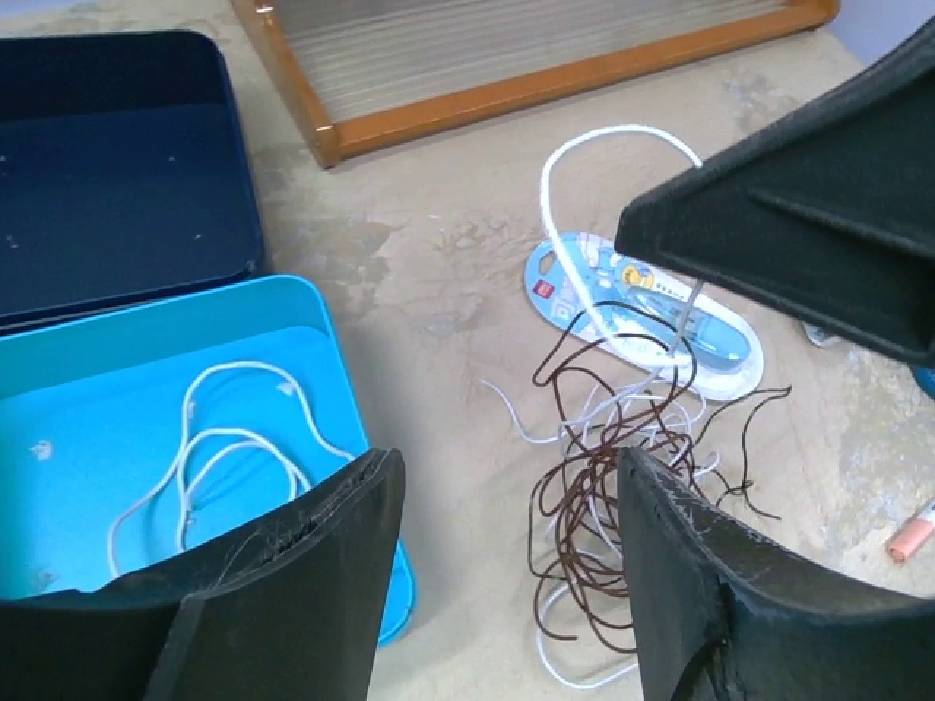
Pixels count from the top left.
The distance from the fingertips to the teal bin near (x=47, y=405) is 299 mm.
